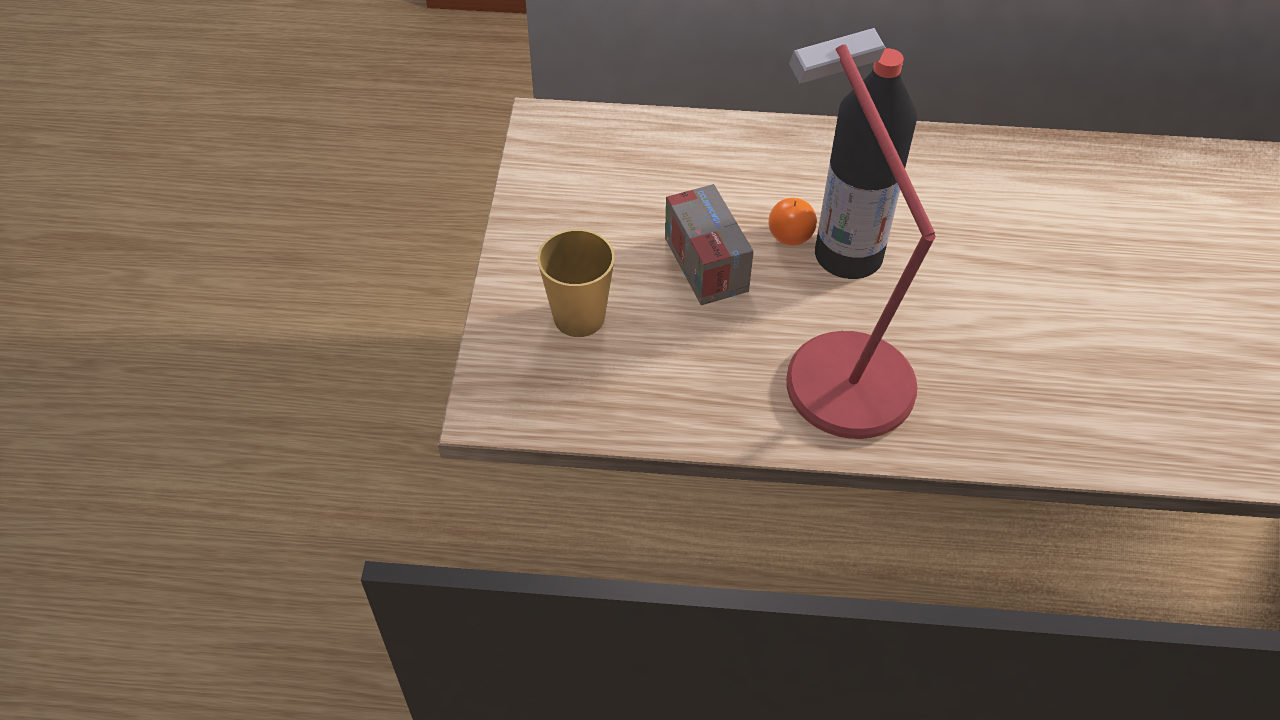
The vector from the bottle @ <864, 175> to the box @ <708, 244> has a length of 0.20 m.
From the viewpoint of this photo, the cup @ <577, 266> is 1.48 m away.
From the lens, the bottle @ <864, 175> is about 1.40 m away.
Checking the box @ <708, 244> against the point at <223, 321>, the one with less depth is the box @ <708, 244>.
